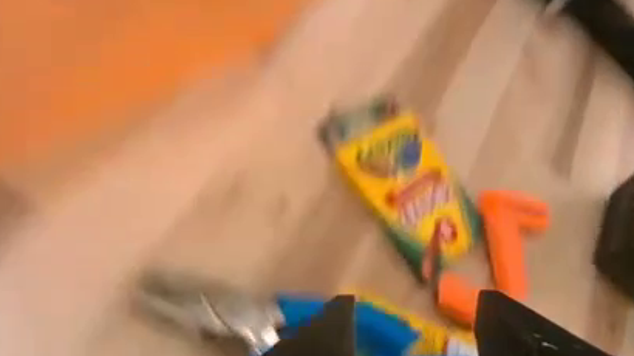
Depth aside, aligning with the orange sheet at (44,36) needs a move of 171 millimeters to the left and 60 millimeters up.
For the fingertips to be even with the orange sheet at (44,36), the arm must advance 159 millimeters.
